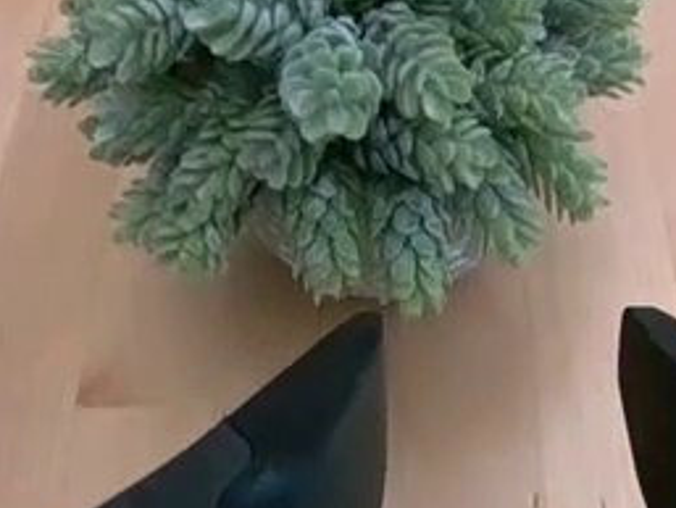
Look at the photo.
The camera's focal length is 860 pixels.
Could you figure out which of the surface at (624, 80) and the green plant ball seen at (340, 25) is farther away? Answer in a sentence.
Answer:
Comparing the green plant ball seen at (340, 25) and the surface at (624, 80), the more distant object is the surface at (624, 80).
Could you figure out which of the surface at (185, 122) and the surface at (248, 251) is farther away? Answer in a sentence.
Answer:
Comparing the surface at (248, 251) and the surface at (185, 122), the more distant object is the surface at (248, 251).
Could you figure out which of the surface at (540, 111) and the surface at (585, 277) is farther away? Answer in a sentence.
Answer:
Comparing the surface at (585, 277) and the surface at (540, 111), the more distant object is the surface at (585, 277).
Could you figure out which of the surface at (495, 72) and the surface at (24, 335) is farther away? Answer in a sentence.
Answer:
Comparing the surface at (24, 335) and the surface at (495, 72), the more distant object is the surface at (24, 335).
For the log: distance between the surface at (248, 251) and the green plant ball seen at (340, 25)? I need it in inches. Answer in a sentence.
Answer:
The Euclidean distance from the surface at (248, 251) to the green plant ball seen at (340, 25) measures 5.1 inches.
